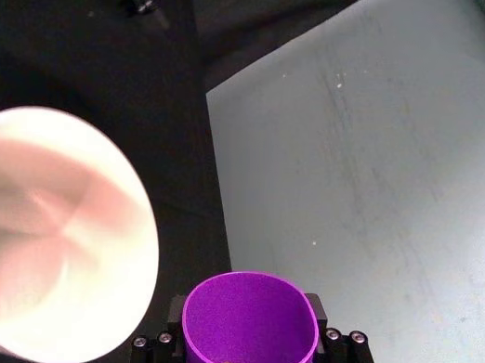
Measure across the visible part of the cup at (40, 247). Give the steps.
Real size ≈ 12.4 cm
Endpoints: (40, 108), (40, 362)
Size in pixels = 362 − 108 = 254 px
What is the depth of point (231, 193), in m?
0.86
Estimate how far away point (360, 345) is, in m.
0.13
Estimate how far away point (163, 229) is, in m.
0.39
